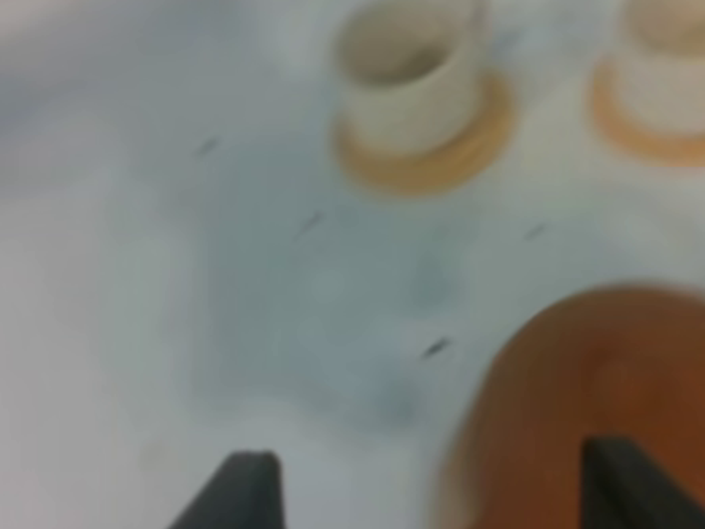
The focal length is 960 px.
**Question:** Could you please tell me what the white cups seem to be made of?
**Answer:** Probably ceramic

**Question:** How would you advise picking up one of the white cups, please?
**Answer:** Grip gently and keep it upright

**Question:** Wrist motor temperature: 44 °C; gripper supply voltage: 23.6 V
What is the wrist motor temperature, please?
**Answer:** 44 °C

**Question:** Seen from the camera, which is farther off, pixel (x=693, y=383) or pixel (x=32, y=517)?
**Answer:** pixel (x=32, y=517)

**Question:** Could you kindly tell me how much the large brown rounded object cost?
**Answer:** I can't tell its price from the photo

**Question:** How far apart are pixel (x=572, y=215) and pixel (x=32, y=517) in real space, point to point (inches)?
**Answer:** 8.4

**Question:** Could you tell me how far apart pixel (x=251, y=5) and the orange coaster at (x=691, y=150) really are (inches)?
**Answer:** 9.3

